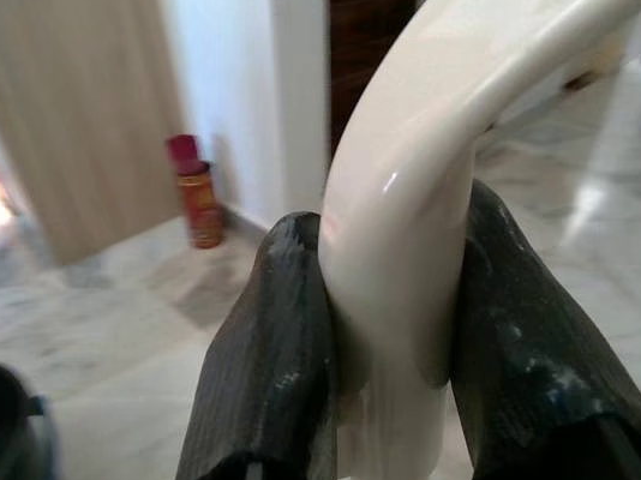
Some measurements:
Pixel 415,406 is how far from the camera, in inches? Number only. 3.2
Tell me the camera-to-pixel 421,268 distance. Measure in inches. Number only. 2.4
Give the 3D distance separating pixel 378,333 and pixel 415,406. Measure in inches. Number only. 0.9
